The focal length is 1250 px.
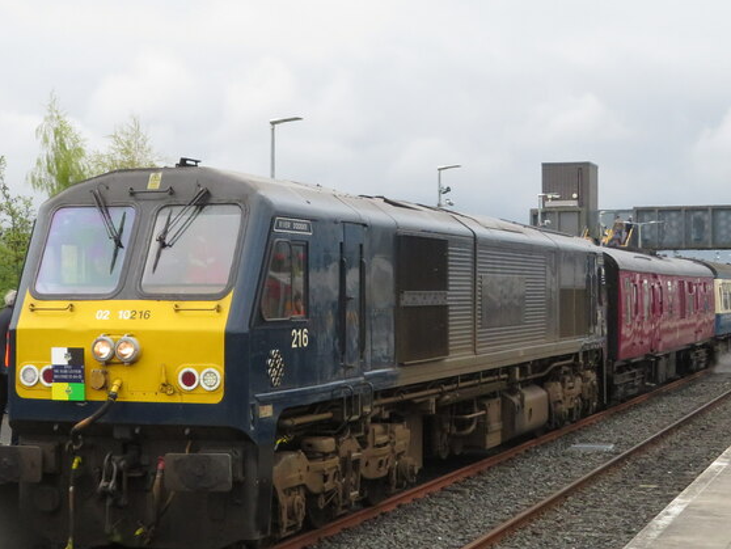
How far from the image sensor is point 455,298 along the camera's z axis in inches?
514

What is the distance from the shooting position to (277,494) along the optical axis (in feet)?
30.4

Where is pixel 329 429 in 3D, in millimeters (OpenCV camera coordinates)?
(-305, 1302, 10475)

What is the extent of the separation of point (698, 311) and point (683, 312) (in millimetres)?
2896

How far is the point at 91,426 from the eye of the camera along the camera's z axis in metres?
8.98

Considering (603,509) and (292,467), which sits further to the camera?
(603,509)

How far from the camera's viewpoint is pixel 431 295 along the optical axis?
1233cm

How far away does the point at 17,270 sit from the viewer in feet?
62.6

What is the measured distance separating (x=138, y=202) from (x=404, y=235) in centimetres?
307

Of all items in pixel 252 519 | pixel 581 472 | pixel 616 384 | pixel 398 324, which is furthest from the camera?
pixel 616 384

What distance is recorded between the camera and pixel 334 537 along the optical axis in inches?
415

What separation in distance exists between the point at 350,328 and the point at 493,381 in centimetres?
471

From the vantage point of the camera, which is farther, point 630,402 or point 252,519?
point 630,402

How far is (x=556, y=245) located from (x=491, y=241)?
339cm

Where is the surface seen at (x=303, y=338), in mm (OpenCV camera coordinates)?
(-478, 492, 9522)

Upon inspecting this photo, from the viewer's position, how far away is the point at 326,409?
10203mm

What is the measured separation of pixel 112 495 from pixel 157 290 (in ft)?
5.00

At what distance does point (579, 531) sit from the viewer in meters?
11.2

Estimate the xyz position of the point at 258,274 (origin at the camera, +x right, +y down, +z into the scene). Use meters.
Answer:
(-0.77, 0.00, 8.90)

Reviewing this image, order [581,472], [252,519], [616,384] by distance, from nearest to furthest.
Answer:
[252,519] < [581,472] < [616,384]

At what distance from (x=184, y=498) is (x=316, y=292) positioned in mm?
1961

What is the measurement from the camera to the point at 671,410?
72.6 ft

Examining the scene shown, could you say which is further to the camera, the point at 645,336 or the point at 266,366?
the point at 645,336
